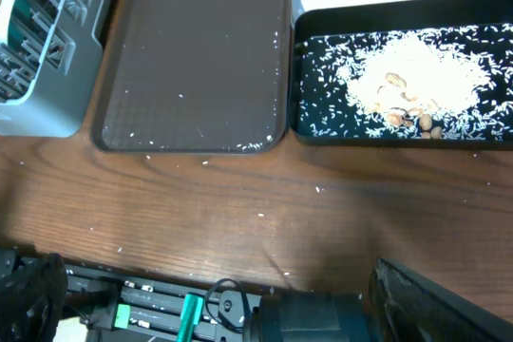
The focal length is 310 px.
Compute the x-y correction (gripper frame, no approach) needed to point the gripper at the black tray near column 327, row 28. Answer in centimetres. 15.2 cm to the right, then 7.4 cm up
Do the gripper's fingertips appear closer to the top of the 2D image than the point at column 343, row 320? yes
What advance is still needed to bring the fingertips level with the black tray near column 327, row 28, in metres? 0.391 m
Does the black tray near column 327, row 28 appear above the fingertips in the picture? yes
